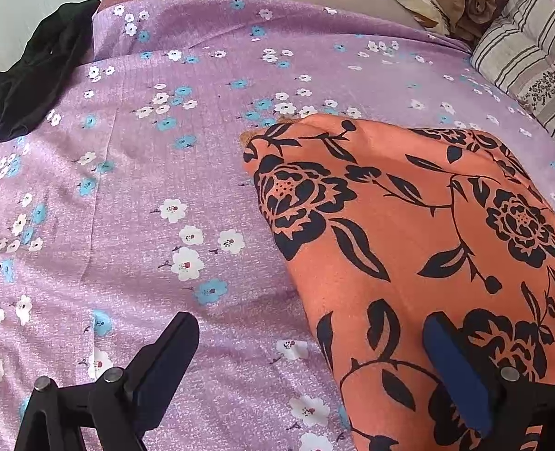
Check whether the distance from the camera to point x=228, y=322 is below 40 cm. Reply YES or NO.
YES
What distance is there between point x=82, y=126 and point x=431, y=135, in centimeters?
That's roughly 40.4 cm.
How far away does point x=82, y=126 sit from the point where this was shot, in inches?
It's roughly 11.6 in from the lens.
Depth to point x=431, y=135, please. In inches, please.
8.0 in, roughly.
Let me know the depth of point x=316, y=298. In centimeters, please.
Roughly 12.3 cm from the viewpoint.
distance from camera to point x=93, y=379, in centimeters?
Around 12.8 cm.
